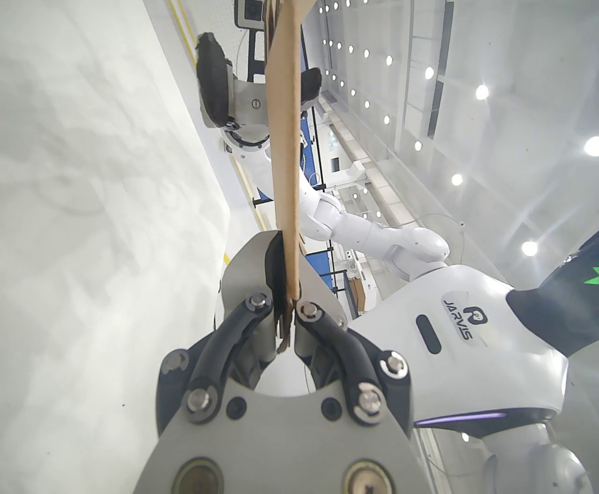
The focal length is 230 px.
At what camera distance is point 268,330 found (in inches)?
3.52

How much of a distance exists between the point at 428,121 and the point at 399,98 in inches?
34.33

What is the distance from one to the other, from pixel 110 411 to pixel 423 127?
5513mm

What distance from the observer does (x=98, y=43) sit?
10.37 inches

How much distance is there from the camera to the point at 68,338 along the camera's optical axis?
0.182 m

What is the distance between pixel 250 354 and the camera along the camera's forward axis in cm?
8.3

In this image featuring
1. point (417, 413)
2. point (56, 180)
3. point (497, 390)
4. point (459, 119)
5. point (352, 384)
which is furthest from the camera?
point (459, 119)

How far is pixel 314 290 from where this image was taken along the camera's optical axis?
10.1 centimetres

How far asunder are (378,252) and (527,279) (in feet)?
13.745

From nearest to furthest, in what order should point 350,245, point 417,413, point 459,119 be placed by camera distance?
1. point 417,413
2. point 350,245
3. point 459,119

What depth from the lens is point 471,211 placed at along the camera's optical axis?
371.9 centimetres

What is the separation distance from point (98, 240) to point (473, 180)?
4.787 m

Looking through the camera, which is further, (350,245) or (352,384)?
(350,245)

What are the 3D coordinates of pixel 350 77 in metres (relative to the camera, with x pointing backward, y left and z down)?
(-5.738, -1.709, -4.606)

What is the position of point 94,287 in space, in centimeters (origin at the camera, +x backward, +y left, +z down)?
(-22.0, 19.5, 3.7)

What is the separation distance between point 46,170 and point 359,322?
0.553m

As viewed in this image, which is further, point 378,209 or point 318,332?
point 378,209

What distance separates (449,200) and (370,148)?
2.657m

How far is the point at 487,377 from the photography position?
309mm

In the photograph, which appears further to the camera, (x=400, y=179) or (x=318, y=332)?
(x=400, y=179)

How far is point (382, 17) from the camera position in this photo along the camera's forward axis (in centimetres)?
406.7

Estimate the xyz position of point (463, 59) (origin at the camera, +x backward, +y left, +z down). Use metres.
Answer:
(-2.988, -2.600, -2.816)

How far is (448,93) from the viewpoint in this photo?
344.4cm
